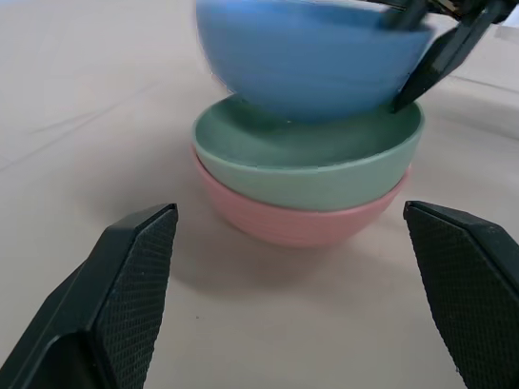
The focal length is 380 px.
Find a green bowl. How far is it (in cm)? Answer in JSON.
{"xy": [338, 165], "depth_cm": 16.3}
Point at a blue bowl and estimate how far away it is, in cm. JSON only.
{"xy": [331, 81], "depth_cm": 18.7}
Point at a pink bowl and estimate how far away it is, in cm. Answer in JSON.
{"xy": [272, 223], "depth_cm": 18.7}
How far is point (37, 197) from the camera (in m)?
0.256
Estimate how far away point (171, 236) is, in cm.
9.7
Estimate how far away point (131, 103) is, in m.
0.359
